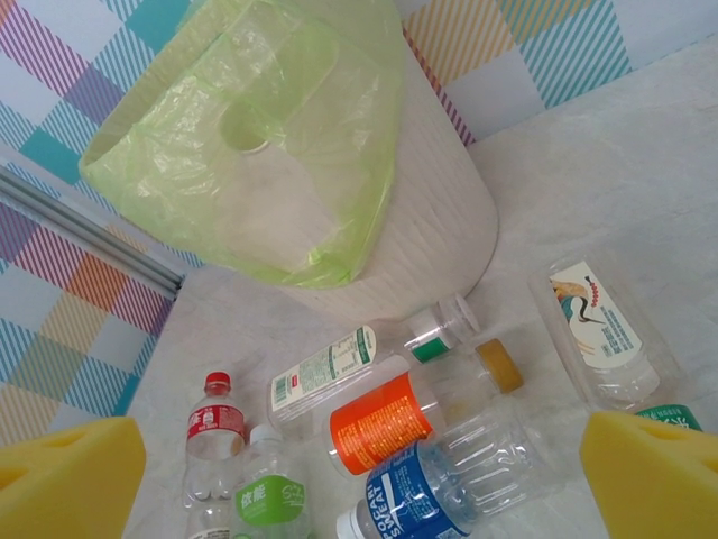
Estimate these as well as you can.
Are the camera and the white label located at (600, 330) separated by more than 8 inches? Yes
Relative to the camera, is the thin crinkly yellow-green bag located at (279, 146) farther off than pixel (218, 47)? Yes
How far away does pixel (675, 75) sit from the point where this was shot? About 16.1 inches
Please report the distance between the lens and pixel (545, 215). About 16.3 inches
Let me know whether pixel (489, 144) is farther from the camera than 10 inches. Yes
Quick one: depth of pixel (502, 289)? About 15.7 inches
